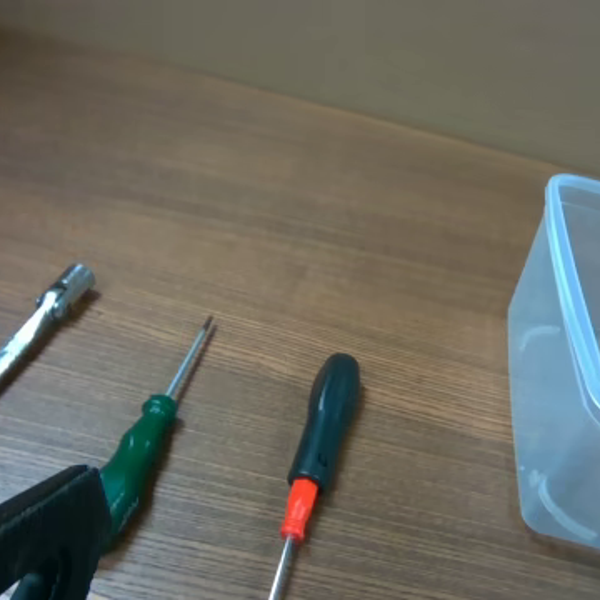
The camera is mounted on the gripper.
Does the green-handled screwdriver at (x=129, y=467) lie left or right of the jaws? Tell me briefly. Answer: It's left for the green-handled screwdriver at (x=129, y=467).
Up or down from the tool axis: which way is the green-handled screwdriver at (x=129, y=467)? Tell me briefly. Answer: It's down in the gripper's frame.
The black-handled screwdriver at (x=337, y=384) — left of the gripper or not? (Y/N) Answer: Y
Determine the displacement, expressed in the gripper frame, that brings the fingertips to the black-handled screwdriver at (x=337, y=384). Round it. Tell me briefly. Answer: Go 1 in left, 3 in down and 6 in forward.
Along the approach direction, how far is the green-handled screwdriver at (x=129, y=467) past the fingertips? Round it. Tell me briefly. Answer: Approximately 4 in.
